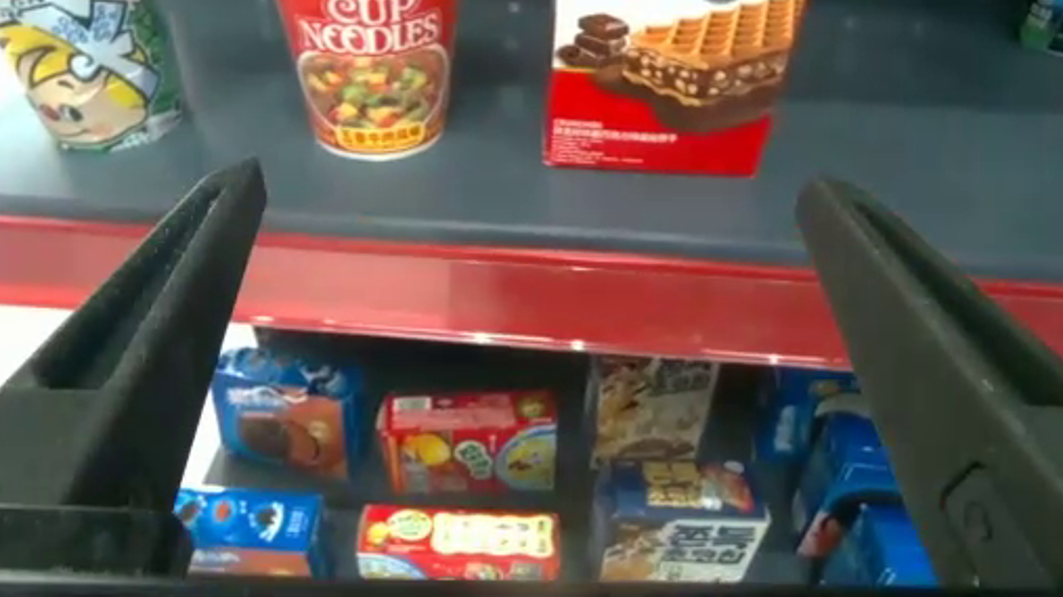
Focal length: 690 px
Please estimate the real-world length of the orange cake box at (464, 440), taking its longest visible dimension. 15.1 centimeters, roughly.
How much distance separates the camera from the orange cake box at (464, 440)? 59.6 centimeters.
